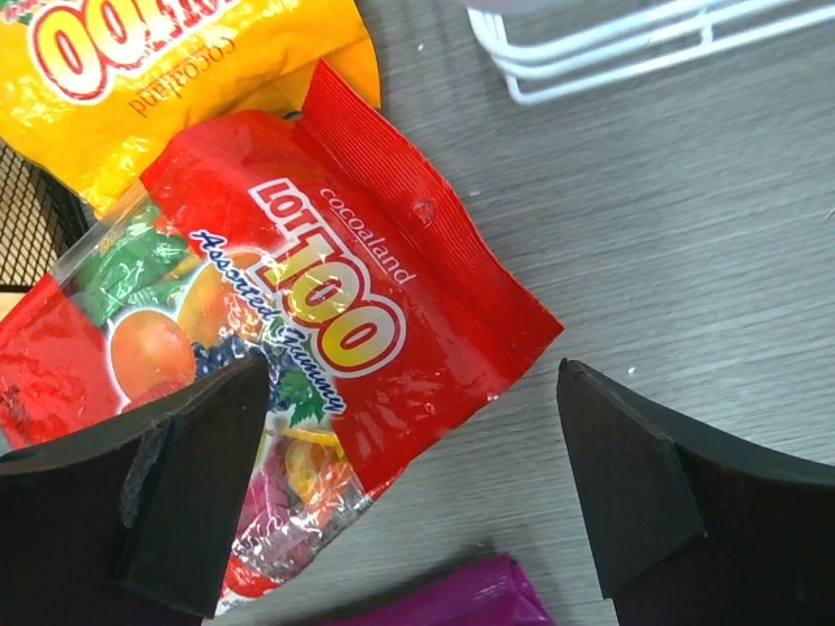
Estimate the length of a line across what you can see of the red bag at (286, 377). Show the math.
True size ≈ 12.8 cm
Opposite edges: (134, 204), (384, 488)
Apparent size = √((384 - 134)² + (488 - 204)²) = 378 px
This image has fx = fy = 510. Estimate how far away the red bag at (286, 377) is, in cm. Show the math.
Depth = focal length · true size / apparent size = 510 · 12.8 / 378 = 17.3 cm
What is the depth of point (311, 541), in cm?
16.0
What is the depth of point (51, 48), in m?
0.164
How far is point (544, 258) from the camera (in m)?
0.198
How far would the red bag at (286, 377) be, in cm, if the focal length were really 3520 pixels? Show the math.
Depth = focal length · true size / apparent size = 3520 · 12.8 / 378 = 119.2 cm
